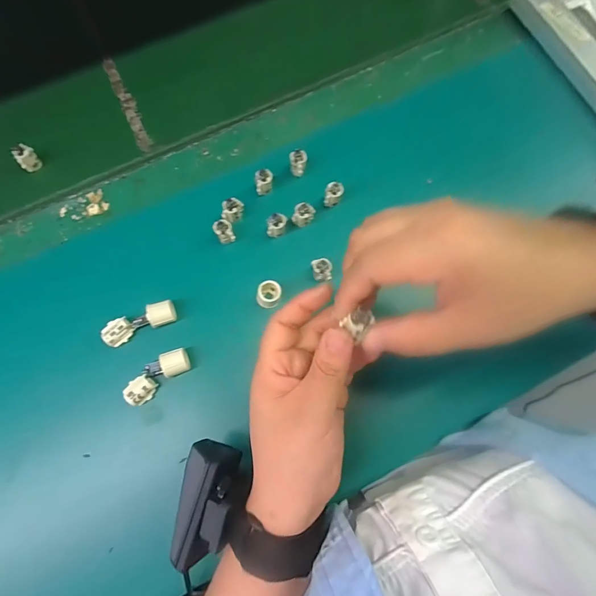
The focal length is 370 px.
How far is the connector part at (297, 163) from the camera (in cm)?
34.4
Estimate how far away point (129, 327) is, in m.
0.300
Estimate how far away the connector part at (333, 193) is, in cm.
33.6
